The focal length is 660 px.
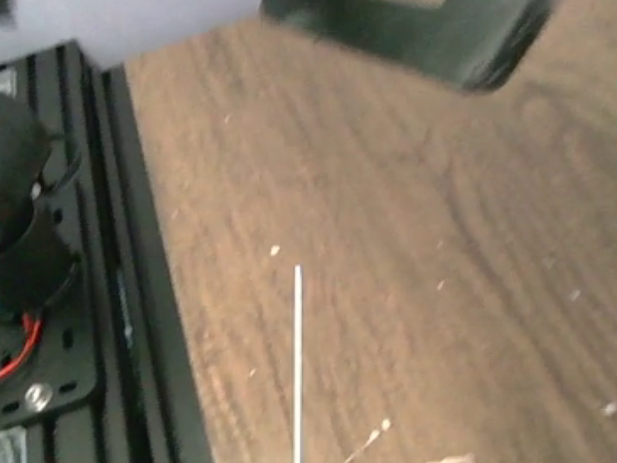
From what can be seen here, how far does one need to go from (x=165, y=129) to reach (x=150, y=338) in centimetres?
19.4

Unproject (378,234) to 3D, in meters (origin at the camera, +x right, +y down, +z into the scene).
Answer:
(0.044, 0.003, 0.419)

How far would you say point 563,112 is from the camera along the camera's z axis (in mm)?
463

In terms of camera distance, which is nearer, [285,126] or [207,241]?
[207,241]

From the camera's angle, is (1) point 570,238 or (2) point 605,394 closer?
(2) point 605,394

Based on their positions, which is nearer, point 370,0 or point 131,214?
point 370,0

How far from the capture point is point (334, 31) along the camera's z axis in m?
0.120

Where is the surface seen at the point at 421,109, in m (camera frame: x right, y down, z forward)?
(0.081, -0.088, 0.490)

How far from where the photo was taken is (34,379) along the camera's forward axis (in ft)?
1.241

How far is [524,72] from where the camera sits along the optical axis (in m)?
0.498

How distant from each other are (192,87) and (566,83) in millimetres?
291

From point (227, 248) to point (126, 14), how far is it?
1.090ft

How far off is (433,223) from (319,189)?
0.083 m

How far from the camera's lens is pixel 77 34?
64.9cm

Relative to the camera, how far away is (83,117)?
554mm

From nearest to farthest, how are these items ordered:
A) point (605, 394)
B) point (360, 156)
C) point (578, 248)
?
point (605, 394)
point (578, 248)
point (360, 156)

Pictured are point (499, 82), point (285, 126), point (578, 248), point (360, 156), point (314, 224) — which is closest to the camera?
point (499, 82)

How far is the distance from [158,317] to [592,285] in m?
0.256

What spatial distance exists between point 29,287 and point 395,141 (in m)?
0.262

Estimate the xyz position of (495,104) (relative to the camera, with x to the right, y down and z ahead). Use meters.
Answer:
(0.133, -0.090, 0.480)

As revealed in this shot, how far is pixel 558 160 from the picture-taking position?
43.6 centimetres

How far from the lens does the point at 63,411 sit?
0.368 meters

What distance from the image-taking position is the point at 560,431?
32.0 cm
